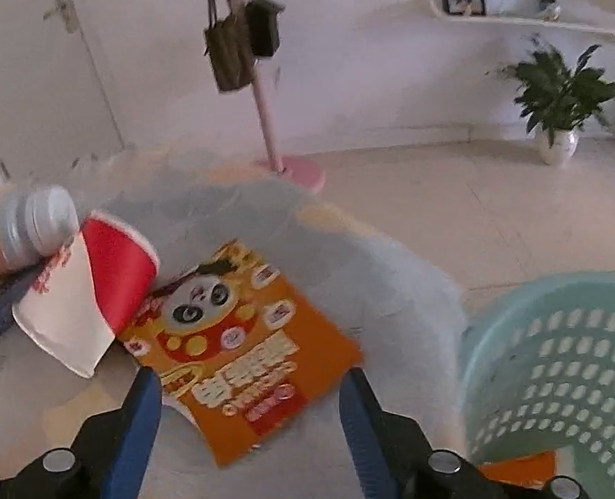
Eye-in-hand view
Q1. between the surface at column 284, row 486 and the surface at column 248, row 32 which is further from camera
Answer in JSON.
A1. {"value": "surface at column 248, row 32"}

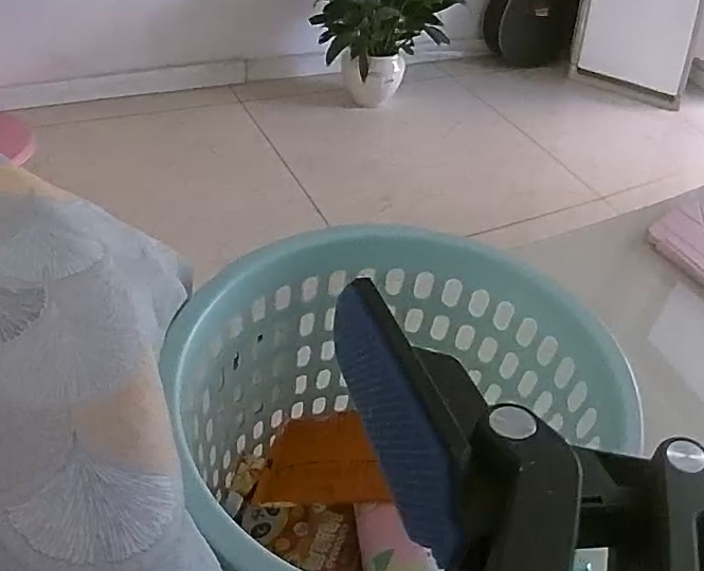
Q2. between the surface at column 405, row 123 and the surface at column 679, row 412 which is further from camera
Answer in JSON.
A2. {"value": "surface at column 405, row 123"}

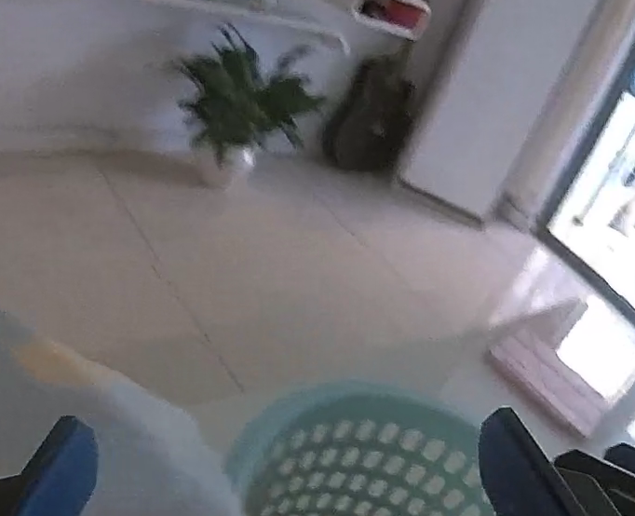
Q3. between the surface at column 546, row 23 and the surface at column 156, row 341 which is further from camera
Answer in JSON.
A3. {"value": "surface at column 546, row 23"}

